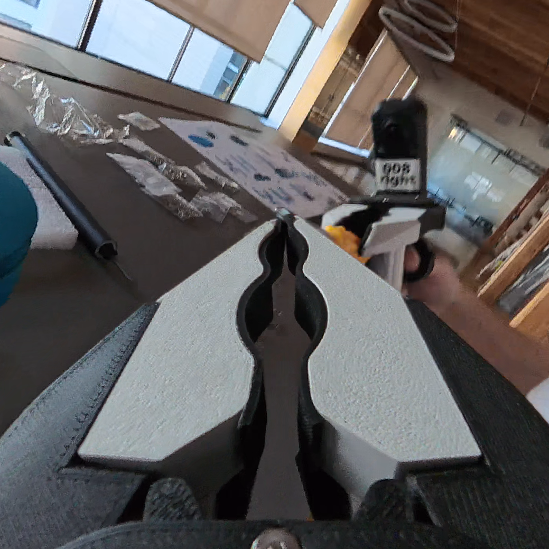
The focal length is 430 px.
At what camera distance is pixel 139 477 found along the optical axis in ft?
0.211

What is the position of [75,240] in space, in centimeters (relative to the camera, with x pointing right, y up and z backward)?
(-14.2, 2.5, -30.9)

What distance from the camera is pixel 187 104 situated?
88.1 centimetres

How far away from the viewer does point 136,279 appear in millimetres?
308

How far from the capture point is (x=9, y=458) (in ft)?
0.221

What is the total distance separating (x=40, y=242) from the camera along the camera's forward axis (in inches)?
10.95

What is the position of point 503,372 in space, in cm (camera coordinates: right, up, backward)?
(20.3, -8.6, -37.4)

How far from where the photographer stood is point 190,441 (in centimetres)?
6.8

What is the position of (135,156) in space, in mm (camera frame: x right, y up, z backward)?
(-163, 138, -497)

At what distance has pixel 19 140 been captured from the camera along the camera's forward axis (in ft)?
1.171

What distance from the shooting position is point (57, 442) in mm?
69

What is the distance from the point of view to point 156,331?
89mm
